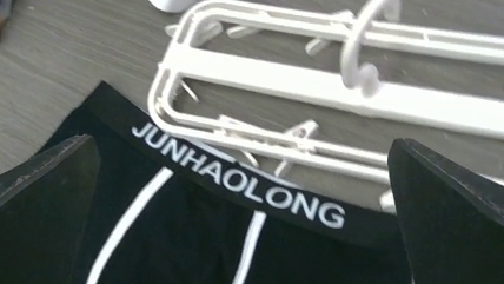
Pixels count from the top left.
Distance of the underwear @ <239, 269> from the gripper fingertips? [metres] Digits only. 0.251
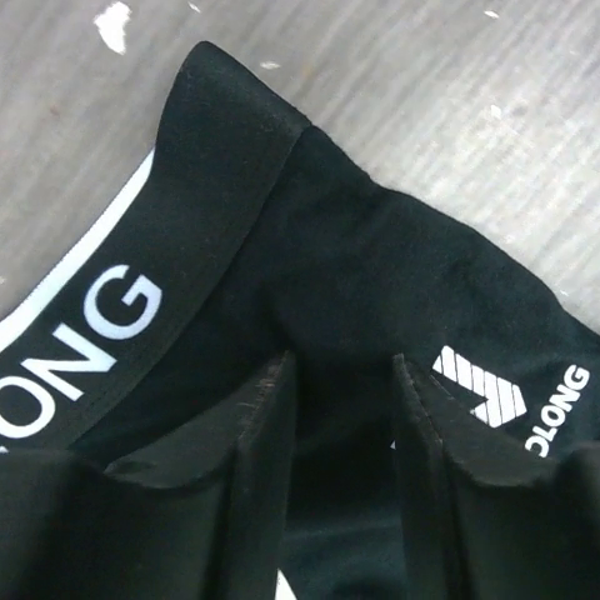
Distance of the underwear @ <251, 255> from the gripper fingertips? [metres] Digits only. 0.039
